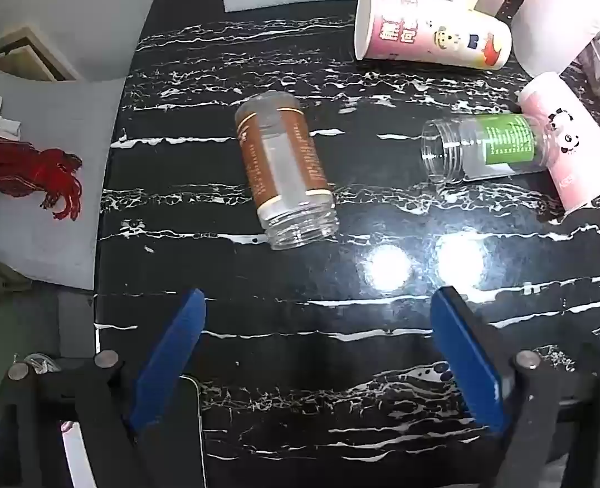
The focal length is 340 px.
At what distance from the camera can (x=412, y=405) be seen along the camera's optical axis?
0.275 metres

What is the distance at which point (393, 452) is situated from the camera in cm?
26.8

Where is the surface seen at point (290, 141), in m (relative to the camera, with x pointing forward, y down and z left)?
(0.253, -0.077, 0.008)

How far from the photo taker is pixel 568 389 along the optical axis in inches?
2.56

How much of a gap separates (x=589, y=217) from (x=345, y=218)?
0.953 feet

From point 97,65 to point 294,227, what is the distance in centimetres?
84.0

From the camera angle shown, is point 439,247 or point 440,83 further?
point 440,83

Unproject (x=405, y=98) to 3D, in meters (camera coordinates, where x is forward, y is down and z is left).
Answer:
(0.318, -0.148, -0.108)

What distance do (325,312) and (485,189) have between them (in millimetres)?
195

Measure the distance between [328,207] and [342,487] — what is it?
0.860ft

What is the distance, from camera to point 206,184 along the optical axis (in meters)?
0.312

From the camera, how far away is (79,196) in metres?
0.621

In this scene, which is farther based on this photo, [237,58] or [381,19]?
[237,58]

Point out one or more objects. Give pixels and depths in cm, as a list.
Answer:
- chair [55, 113]: 63.0 cm
- green label [492, 147]: 24.7 cm
- brown label [308, 152]: 25.7 cm
- pink panda paper cup [573, 144]: 23.7 cm
- black marble table [269, 370]: 28.5 cm
- larger pink cartoon paper cup [431, 30]: 25.9 cm

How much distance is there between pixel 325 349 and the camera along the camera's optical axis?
286mm

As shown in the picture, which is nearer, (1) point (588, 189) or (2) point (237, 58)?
(1) point (588, 189)

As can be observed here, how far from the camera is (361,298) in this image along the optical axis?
292 millimetres

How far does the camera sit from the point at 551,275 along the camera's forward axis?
11.17 inches
